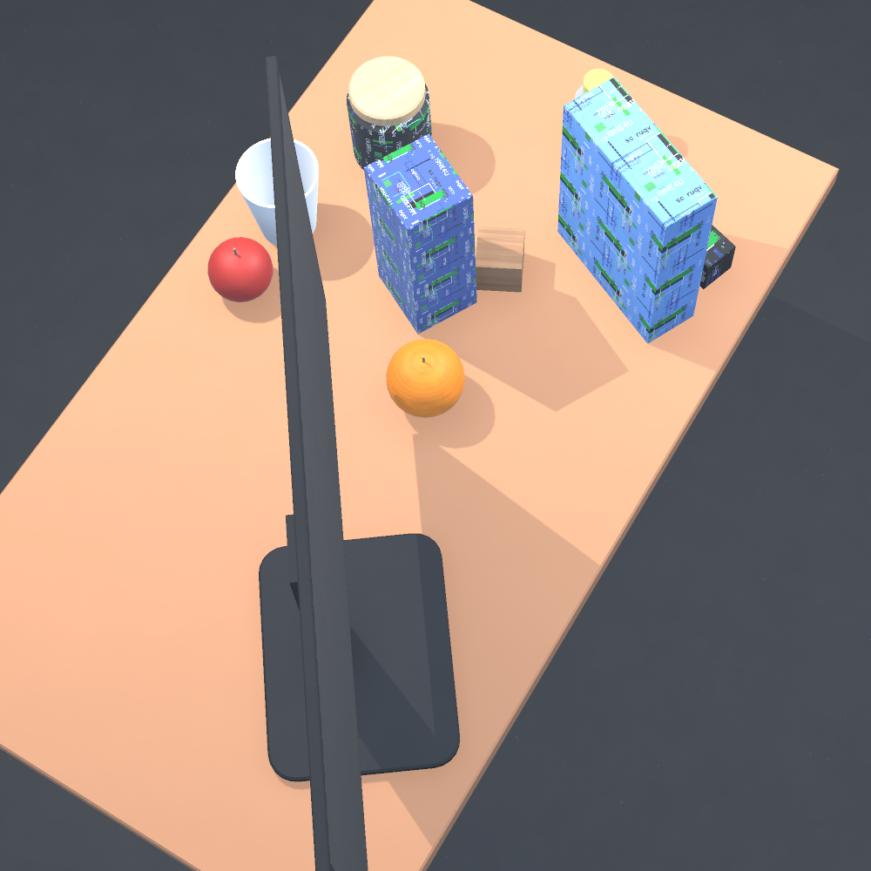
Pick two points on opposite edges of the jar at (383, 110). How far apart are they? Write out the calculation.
True size ≈ 8.0 cm
Opposite edges: (348, 116), (428, 104)
Size in the image = √((428 − 348)² + (116 − 104)²) = 81 px
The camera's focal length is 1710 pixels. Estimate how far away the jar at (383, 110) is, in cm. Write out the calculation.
Depth = focal length × true size / size in the image = 1710 × 8.0 / 81 = 168.9 cm
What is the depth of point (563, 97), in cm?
179.1
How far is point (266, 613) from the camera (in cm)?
155.5
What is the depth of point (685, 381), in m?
1.65
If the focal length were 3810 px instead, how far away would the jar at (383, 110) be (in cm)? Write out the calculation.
Depth = focal length × true size / size in the image = 3810 × 8.0 / 81 = 376.3 cm
